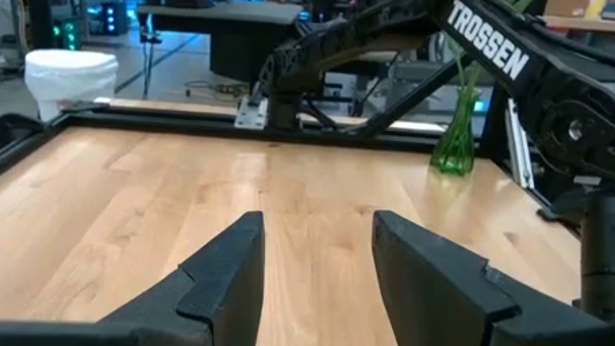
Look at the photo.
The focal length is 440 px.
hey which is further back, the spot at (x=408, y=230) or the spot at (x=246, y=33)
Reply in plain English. Seen from the camera, of the spot at (x=408, y=230) and the spot at (x=246, y=33) the further one is the spot at (x=246, y=33).
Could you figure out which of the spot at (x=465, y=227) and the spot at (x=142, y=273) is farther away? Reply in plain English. Between the spot at (x=465, y=227) and the spot at (x=142, y=273), the more distant from the lens is the spot at (x=465, y=227).
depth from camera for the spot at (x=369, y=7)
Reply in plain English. From the viewpoint of this photo, the spot at (x=369, y=7) is 45.2 cm away.
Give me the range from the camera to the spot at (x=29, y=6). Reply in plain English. The estimated depth of the spot at (x=29, y=6) from the camera is 279.6 cm.
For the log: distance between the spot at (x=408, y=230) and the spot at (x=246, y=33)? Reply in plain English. Taking depth into account, the spot at (x=408, y=230) and the spot at (x=246, y=33) are 129.0 cm apart.
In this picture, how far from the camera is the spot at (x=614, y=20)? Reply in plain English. The estimated depth of the spot at (x=614, y=20) from the camera is 266.9 cm.
